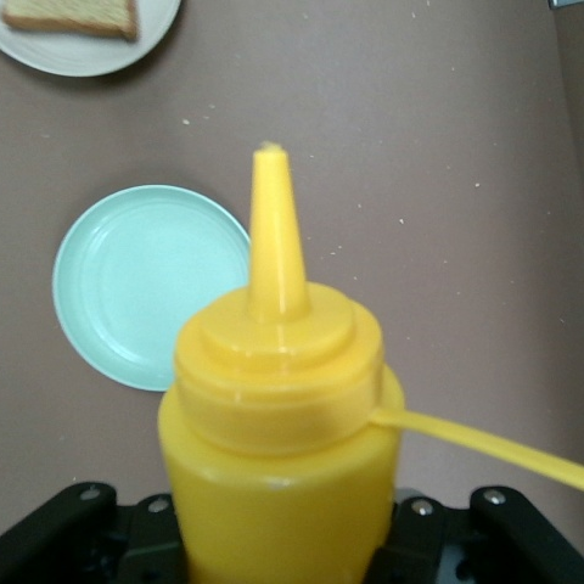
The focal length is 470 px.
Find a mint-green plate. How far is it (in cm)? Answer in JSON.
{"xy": [156, 250], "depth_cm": 46.4}
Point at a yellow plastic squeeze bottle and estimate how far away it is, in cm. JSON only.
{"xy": [280, 467], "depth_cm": 8.2}
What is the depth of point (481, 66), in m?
0.476
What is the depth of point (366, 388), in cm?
8.7
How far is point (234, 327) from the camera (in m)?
0.083
